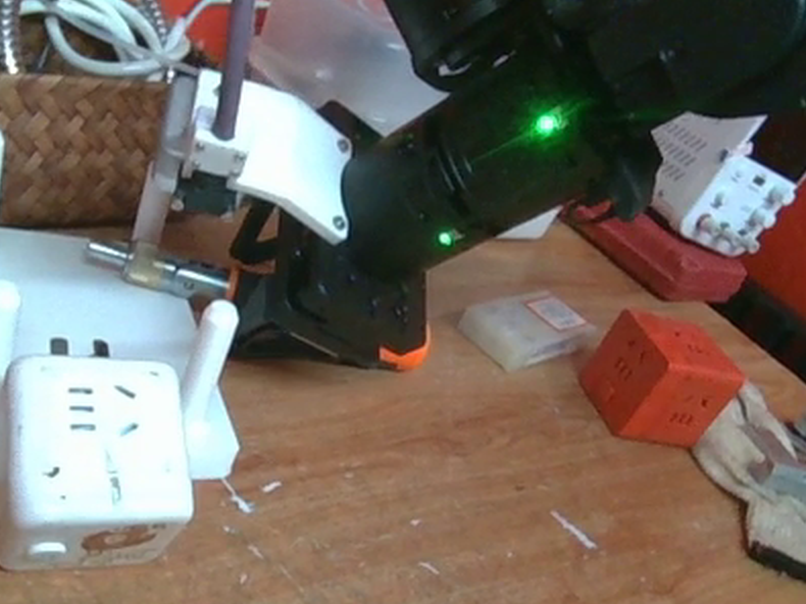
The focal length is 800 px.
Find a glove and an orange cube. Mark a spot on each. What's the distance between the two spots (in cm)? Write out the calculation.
Glove: pixel (782, 492), depth ≈ 47.2 cm
Orange cube: pixel (656, 370), depth ≈ 45.8 cm
Gap in the image plane ≈ 11.0 cm
Depth gap = 47.2 − 45.8 = 1.4 cm
Total distance = √(gap in the image plane² + depth gap²) = √(11.0² + 1.4²) = 11.1 cm
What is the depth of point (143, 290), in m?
0.40
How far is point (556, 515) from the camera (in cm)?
40.4
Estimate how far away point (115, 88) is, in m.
0.40
